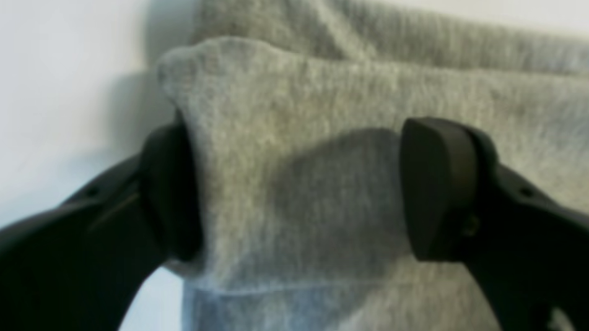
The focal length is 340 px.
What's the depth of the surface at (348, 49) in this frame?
4.3 in
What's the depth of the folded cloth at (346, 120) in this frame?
4.2 in
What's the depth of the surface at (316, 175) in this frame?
4.2 in
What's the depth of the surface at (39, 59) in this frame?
4.7 in
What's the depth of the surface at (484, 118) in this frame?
4.6 in
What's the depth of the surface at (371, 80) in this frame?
4.3 in
